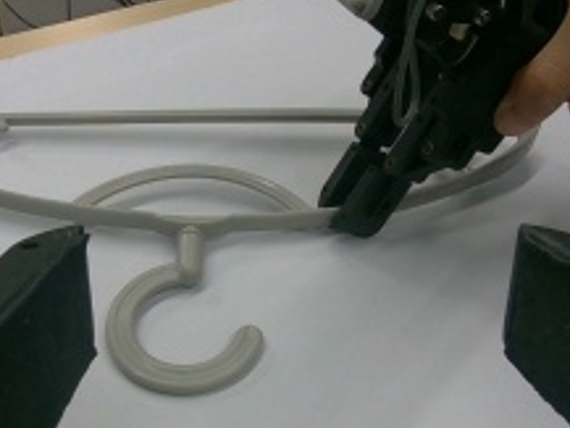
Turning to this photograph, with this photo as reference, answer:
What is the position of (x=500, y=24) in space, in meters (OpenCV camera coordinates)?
(0.080, -0.071, 0.217)

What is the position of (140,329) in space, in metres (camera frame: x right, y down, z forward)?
(-0.060, 0.048, 0.234)

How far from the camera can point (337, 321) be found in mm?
248

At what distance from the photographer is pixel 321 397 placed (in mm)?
217

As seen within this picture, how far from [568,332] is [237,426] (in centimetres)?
14.3

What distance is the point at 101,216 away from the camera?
273mm

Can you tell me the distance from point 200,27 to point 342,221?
0.294m

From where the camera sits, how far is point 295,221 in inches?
11.32

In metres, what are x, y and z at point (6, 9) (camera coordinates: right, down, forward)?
(-0.759, -0.558, 1.509)

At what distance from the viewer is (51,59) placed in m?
0.425

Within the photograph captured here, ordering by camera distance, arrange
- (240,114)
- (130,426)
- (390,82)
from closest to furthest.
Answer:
(130,426) → (390,82) → (240,114)

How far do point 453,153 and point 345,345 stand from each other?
0.093 m

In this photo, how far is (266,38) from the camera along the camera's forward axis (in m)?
0.495

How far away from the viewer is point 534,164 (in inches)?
14.48

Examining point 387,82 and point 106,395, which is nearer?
point 106,395

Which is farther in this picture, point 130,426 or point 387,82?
point 387,82

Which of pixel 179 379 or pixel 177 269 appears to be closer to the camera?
pixel 179 379

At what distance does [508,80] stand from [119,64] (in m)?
0.302

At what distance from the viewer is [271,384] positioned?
21.9cm

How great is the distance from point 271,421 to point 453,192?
17.8 centimetres

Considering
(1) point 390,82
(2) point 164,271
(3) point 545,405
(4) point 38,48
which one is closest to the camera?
(3) point 545,405

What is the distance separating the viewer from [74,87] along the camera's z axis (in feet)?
1.292

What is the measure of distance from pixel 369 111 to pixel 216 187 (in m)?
0.093
